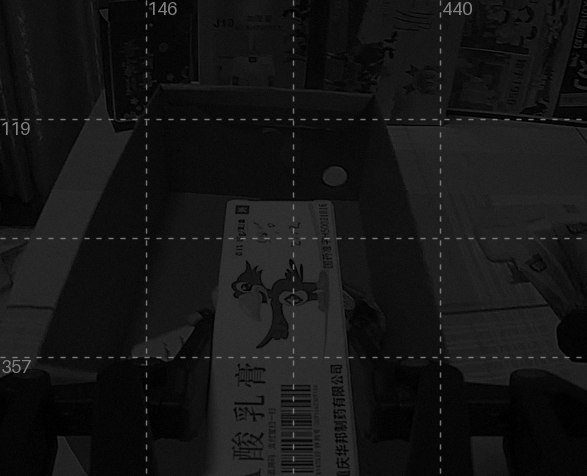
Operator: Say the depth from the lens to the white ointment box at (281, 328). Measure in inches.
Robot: approx. 6 in
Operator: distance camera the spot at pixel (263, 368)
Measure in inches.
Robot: approx. 5 in
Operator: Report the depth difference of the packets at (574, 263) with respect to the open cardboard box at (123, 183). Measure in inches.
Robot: approx. -9 in
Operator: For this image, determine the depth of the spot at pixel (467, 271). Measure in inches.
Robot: approx. 20 in
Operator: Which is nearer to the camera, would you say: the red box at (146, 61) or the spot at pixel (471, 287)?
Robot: the spot at pixel (471, 287)
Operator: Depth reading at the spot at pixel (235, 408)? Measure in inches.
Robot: approx. 5 in
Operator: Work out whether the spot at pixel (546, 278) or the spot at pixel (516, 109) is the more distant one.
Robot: the spot at pixel (516, 109)
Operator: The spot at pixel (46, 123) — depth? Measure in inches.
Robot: approx. 63 in
